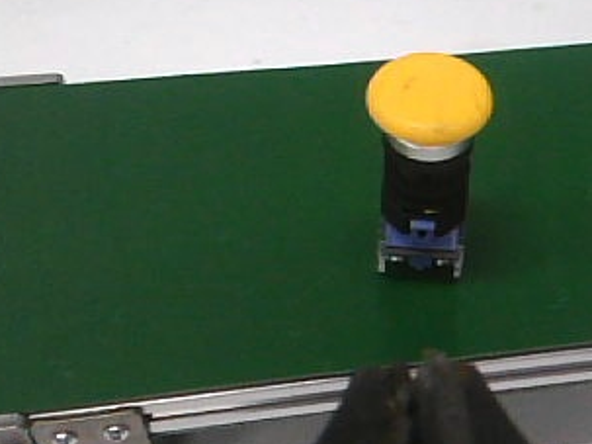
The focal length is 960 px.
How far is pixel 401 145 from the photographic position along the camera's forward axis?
0.910 feet

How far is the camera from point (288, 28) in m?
0.526

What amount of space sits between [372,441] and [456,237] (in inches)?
8.67

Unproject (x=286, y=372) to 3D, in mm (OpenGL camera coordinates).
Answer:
(-3, -48, -311)

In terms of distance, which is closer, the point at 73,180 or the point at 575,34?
the point at 73,180

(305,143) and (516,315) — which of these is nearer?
(516,315)

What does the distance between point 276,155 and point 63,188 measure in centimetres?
7.9

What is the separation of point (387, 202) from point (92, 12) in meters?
0.295

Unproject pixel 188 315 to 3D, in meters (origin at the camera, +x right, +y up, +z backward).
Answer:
(-0.035, -0.031, -0.327)

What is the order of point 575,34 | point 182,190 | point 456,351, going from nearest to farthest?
1. point 456,351
2. point 182,190
3. point 575,34

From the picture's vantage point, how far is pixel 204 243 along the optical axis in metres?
0.347

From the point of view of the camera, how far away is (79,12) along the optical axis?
54.0 centimetres

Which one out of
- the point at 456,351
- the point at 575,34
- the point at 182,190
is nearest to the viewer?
the point at 456,351

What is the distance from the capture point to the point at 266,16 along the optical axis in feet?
1.748

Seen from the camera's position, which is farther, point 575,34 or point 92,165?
point 575,34

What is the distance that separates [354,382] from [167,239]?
242 millimetres

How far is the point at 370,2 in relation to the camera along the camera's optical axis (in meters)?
0.537

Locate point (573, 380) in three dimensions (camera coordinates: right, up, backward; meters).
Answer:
(0.095, -0.054, -0.320)

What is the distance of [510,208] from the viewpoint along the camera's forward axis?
34.9 cm

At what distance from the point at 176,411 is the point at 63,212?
92 millimetres

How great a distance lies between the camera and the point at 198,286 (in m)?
0.336

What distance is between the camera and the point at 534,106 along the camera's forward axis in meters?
0.383
